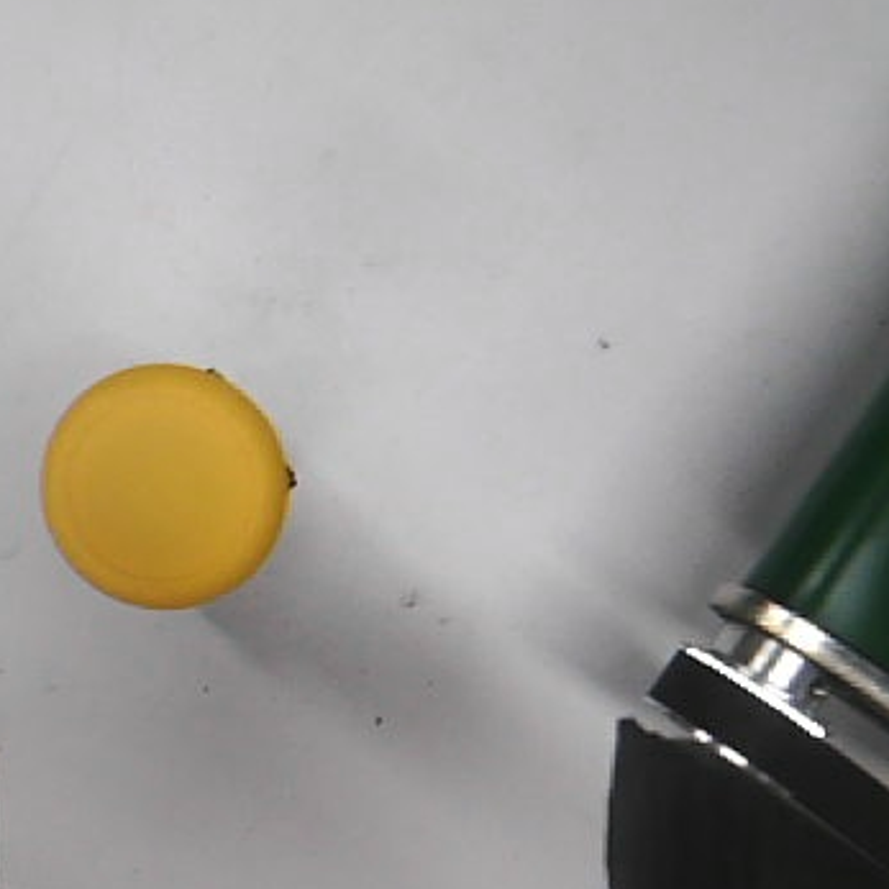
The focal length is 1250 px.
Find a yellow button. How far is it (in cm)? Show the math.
Location: (162, 477)
Endpoints: (79, 399), (253, 573)
Size in the image = sqrt((253 - 79)^2 + (573 - 399)^2) = 246 px
True size: about 3.8 cm
Depth = focal length * true size / size in the image = 1250 * 3.8 / 246 = 19.3 cm
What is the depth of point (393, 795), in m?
0.275
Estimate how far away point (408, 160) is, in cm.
26.8
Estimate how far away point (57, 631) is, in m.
0.271
